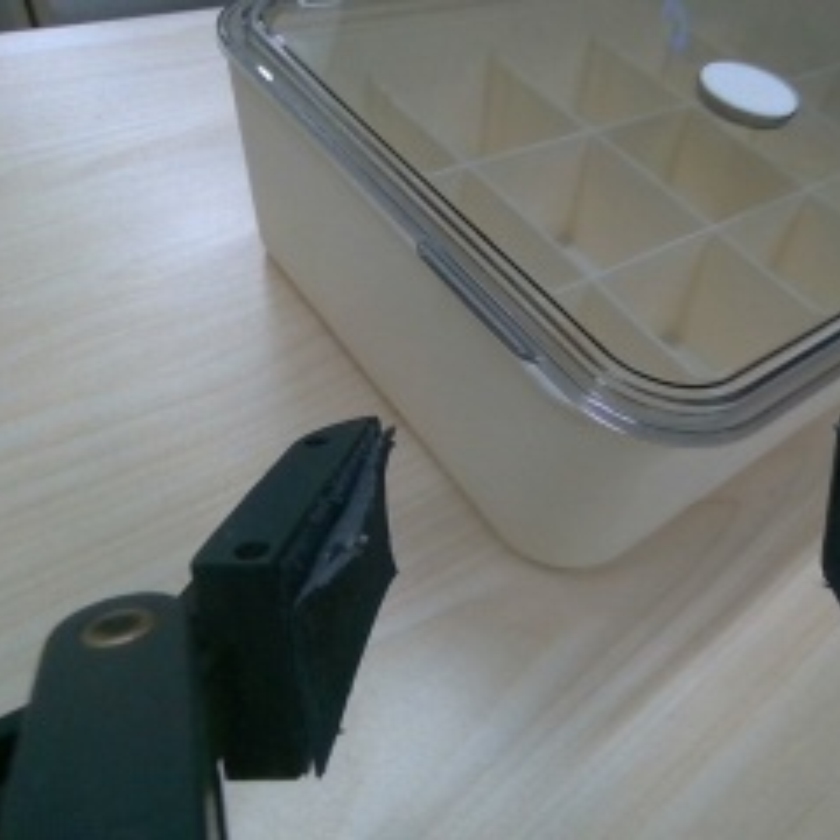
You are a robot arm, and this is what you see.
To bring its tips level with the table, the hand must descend 0.104 meters.
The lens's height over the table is 0.193 meters.
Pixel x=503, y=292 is 0.086 meters above the table.
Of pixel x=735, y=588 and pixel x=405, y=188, pixel x=735, y=588 is lower.
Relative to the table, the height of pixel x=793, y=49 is 0.047 meters.
